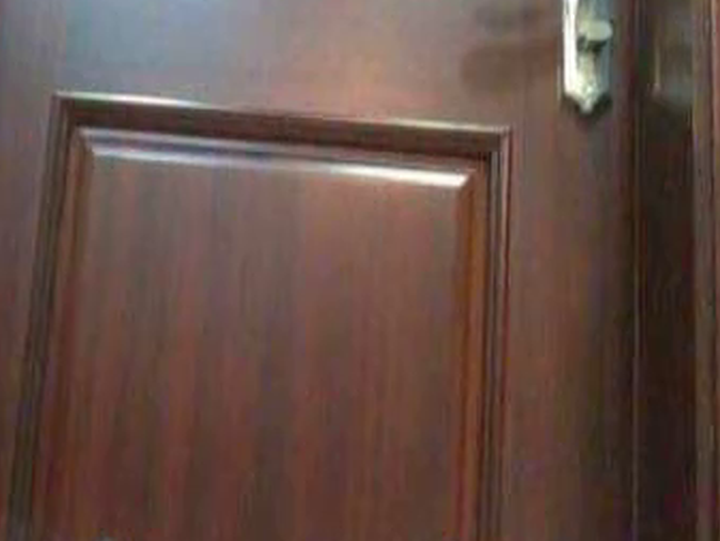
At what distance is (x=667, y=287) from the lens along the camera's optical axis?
0.626 metres

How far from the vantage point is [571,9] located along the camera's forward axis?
28.26 inches

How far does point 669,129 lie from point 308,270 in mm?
320

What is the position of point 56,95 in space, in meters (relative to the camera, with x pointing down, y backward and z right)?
(-0.131, -0.663, -0.300)

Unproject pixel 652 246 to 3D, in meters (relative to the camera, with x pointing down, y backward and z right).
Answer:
(-0.014, -0.655, 0.249)

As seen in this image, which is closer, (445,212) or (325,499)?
(325,499)

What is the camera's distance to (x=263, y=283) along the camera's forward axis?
2.140 feet

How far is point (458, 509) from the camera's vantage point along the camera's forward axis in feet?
2.081

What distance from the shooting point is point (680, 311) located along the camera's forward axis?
605 mm

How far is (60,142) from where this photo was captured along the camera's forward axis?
0.654 m

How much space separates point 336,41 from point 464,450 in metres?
0.317

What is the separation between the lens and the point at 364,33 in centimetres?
70.5

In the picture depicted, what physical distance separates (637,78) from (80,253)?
536 millimetres

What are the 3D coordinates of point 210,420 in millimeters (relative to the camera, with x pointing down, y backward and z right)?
(103, -625, -137)

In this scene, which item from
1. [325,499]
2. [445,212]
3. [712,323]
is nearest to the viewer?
[712,323]

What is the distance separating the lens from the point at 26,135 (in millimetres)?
651

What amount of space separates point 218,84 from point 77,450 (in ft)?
0.972

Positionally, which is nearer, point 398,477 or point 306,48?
point 398,477

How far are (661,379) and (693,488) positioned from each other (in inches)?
3.20

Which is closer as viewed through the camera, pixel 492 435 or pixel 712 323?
pixel 712 323

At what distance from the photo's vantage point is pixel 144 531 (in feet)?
1.976

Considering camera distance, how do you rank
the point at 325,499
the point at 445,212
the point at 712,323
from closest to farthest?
the point at 712,323 → the point at 325,499 → the point at 445,212

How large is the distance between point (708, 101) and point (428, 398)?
0.933 ft
